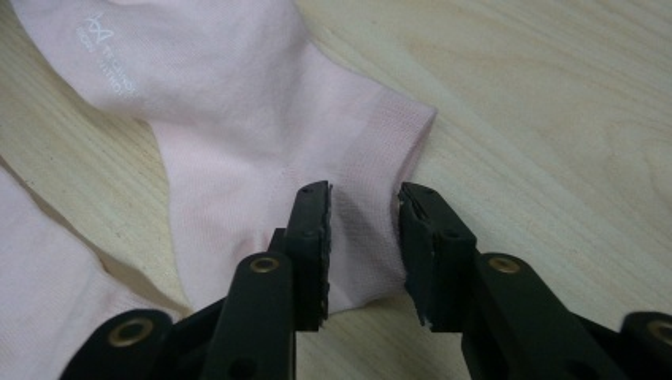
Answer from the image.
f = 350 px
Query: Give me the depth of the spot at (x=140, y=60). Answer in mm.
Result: about 113 mm
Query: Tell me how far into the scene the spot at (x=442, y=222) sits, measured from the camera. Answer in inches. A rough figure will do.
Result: about 3 in
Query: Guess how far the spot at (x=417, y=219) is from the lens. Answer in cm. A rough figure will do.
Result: about 8 cm
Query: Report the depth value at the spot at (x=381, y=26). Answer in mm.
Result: about 133 mm
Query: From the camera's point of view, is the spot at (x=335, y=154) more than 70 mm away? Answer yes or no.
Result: yes
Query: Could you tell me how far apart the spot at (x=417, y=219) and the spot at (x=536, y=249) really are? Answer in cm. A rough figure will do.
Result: about 6 cm
